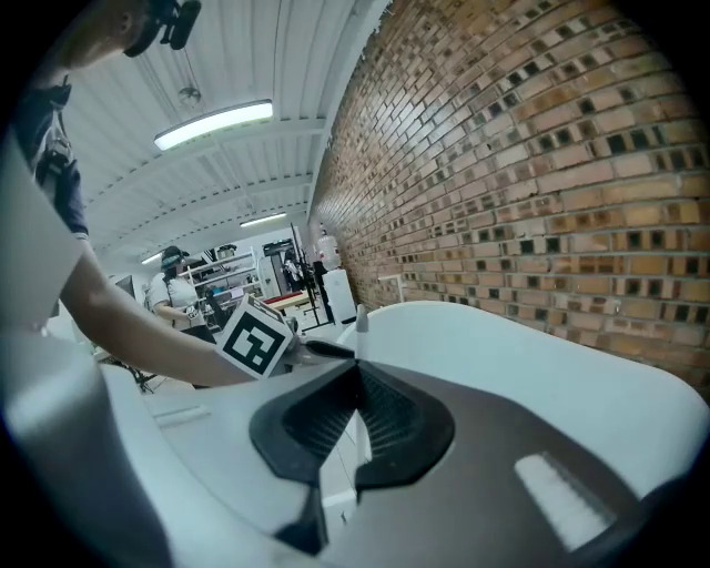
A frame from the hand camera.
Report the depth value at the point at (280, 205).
It's about 4.08 m away.
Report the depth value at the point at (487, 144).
It's about 0.41 m away.
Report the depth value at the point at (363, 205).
It's about 1.41 m away.
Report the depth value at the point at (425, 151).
It's about 0.66 m away.
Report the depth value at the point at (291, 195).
It's about 3.75 m away.
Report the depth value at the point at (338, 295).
It's about 2.12 m away.
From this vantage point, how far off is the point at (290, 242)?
The camera is 4.47 m from the point at (290, 242).
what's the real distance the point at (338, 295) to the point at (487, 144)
Straight line: 1.98 m.
